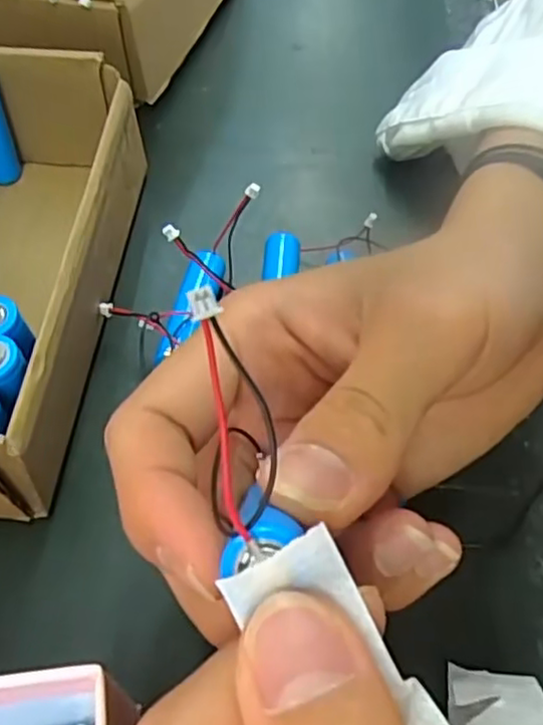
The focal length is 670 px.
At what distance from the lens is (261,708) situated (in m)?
0.09

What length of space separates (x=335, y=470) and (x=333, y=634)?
0.097ft

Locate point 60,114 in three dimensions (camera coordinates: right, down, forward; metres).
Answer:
(-0.089, -0.104, 0.266)

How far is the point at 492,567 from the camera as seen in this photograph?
0.21m

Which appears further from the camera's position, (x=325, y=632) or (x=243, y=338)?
(x=243, y=338)

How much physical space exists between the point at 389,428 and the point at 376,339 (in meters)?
0.02

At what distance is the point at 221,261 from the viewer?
9.90 inches

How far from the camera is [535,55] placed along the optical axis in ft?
0.82

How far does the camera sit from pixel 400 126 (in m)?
0.28

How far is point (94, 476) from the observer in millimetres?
221

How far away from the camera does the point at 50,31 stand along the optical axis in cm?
28.3

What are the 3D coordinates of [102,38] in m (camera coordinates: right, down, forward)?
(-0.076, -0.145, 0.281)

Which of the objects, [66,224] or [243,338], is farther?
[66,224]

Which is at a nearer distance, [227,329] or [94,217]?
[227,329]

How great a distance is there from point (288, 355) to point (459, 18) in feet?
1.04

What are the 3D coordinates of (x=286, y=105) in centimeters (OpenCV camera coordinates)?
(0.7, -12.9, 32.1)

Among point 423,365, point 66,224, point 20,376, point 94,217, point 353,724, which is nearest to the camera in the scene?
point 353,724

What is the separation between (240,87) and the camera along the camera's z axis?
32.5 centimetres

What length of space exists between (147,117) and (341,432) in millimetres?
241

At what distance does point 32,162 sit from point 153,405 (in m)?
0.20

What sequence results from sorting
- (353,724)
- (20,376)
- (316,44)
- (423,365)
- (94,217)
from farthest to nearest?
(316,44) → (94,217) → (20,376) → (423,365) → (353,724)

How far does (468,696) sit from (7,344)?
13.7 cm

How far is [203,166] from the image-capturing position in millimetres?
298
